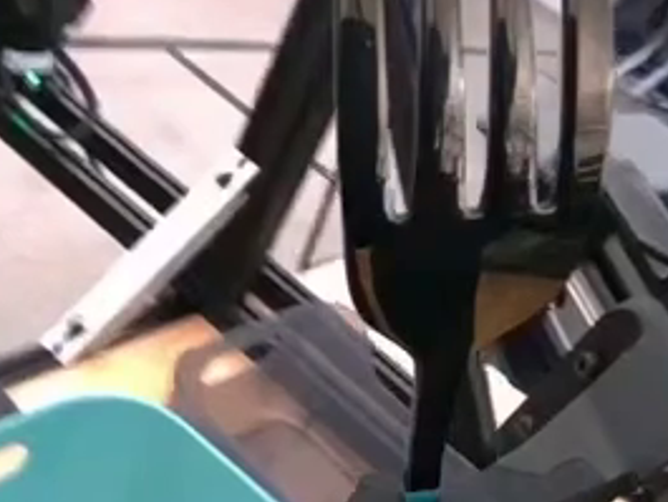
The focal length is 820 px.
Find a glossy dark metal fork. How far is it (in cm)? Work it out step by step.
Position in the image: (465, 251)
Opposite edges: (341, 198), (601, 198)
Size in pixels = 601 − 341 = 260 px
Real size ≈ 3.1 cm
Depth = focal length × real size ÷ size in pixels = 820 × 3.1 ÷ 260 = 9.8 cm
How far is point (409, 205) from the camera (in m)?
0.10
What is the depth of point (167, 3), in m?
3.19
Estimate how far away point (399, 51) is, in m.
0.09
